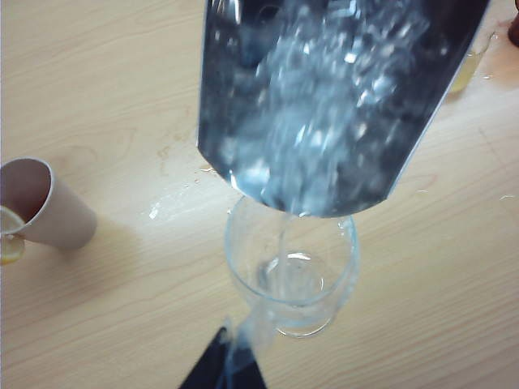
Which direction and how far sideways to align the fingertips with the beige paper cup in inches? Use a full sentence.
The side offset from the fingertips to the beige paper cup works out to 7.4 in left.

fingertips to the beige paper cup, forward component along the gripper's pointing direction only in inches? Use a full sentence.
In the gripper's forward direction, the gap from the tips to the beige paper cup measures 9.0 in.

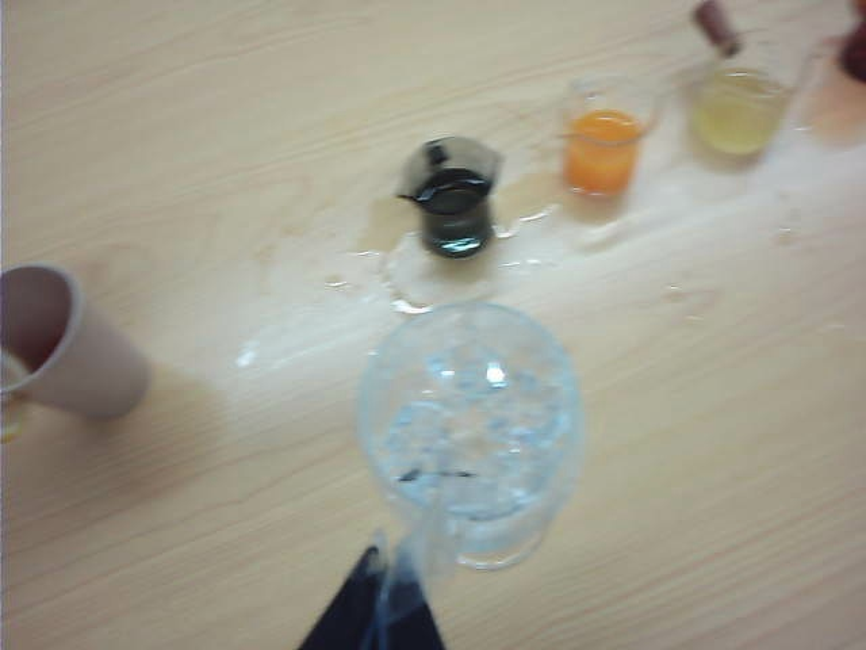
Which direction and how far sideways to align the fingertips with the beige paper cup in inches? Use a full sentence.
The side offset from the fingertips to the beige paper cup works out to 7.6 in left.

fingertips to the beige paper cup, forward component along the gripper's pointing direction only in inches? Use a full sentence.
In the gripper's forward direction, the gap from the tips to the beige paper cup measures 8.4 in.

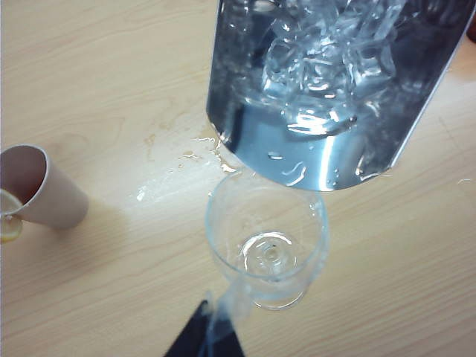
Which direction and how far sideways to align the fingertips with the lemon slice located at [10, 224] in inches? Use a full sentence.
The side offset from the fingertips to the lemon slice located at [10, 224] works out to 8.4 in left.

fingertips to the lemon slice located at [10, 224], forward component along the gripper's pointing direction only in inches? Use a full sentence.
In the gripper's forward direction, the gap from the tips to the lemon slice located at [10, 224] measures 7.6 in.

